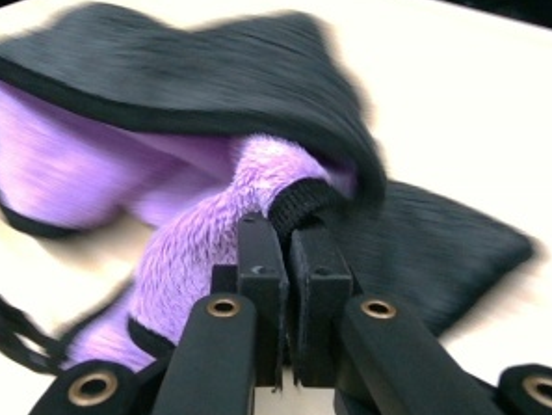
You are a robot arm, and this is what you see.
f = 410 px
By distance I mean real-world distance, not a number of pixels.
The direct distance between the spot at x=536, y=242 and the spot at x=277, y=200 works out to 15.7 centimetres.
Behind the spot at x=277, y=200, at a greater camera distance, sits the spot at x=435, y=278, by 8.3 centimetres.
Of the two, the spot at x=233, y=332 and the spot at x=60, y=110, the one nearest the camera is the spot at x=233, y=332.
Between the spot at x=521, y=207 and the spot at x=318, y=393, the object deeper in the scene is the spot at x=521, y=207.
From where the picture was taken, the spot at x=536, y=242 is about 20.1 centimetres away.
